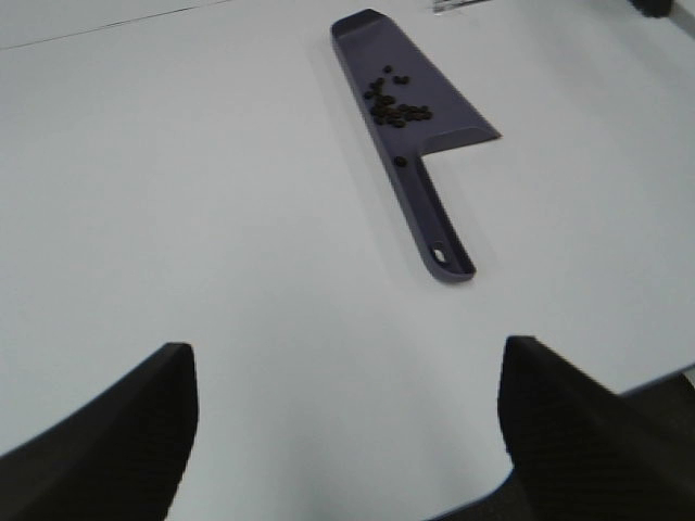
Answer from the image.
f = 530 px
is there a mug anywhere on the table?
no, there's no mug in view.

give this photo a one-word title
scoop

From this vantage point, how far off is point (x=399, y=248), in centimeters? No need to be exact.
approx. 43 centimeters

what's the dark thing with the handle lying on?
a white table

